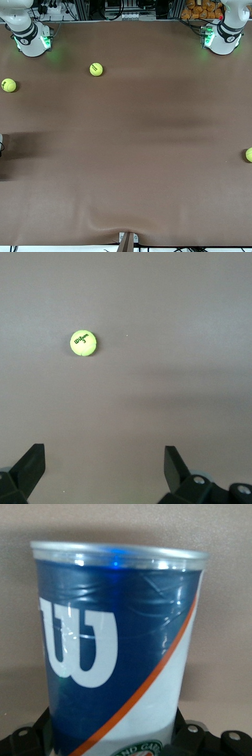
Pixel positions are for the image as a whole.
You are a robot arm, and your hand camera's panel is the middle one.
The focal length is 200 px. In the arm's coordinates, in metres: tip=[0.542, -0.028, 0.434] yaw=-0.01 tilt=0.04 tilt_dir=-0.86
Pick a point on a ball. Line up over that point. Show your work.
Ball: at (83, 343)
Going straight down, the gripper lands at: (110, 383)
Error right in the picture ≈ -0.064 m
Error up in the picture ≈ 0.113 m
Picture right, in the arm's axes = (cos(yaw), sin(yaw)) = (cos(-0.01), sin(-0.01)) = (1.000, -0.010)
Picture up, in the arm's axes = (-sin(yaw), cos(yaw)) = (0.010, 1.000)
Move = error right · picture right + error up · picture up = -0.064 · (1.000, -0.010) + 0.113 · (0.010, 1.000) = (-0.063, 0.114) m
Goal = tip + move = (0.542, -0.028) + (-0.063, 0.114) = (0.479, 0.086) m
Length of the move = √((-0.063)² + 0.114²) = 0.130 m
Lined up before the move (within 0.02 m)? 0.130 ≥ 0.02, so no
